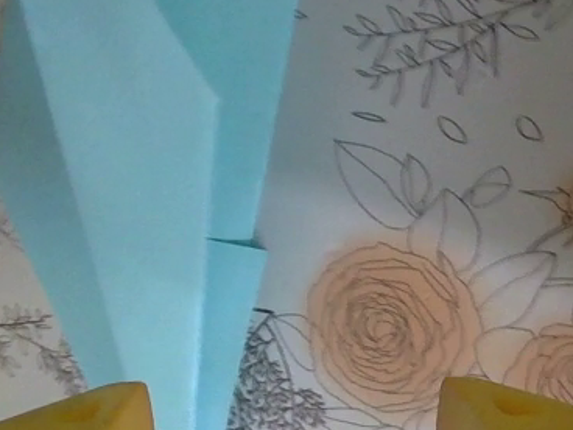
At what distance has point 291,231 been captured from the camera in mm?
149

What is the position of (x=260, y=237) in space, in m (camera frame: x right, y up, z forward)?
(-0.006, -0.005, 0.153)

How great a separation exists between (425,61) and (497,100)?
0.058ft

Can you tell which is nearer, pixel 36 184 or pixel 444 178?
pixel 444 178

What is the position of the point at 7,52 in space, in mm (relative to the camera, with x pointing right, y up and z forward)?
(-86, 50, 183)

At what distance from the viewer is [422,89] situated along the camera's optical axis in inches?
5.21

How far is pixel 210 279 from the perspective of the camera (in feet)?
0.51

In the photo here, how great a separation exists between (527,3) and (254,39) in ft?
0.20

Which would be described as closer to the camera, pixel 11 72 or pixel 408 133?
pixel 408 133

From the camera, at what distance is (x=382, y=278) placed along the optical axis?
0.14 m

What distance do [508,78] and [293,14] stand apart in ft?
0.17

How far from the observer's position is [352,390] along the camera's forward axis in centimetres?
14.7

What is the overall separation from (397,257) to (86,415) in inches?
3.12

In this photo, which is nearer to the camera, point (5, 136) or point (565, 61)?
point (565, 61)

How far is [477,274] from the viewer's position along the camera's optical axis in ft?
0.43

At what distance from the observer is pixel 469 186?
13.1 cm

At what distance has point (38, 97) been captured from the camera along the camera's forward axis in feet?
0.59
